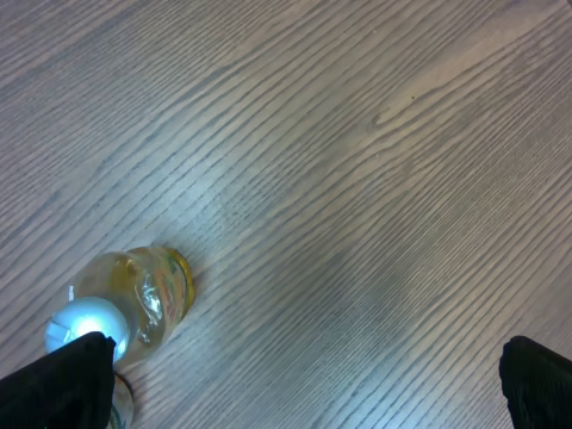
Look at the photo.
Counting only the direction the gripper points, the bottle seen at (131, 290) is ahead of the jaw tips by 8.3 centimetres.
Lining my fingers up with the bottle seen at (131, 290) takes a sideways move of 9.1 centimetres left.
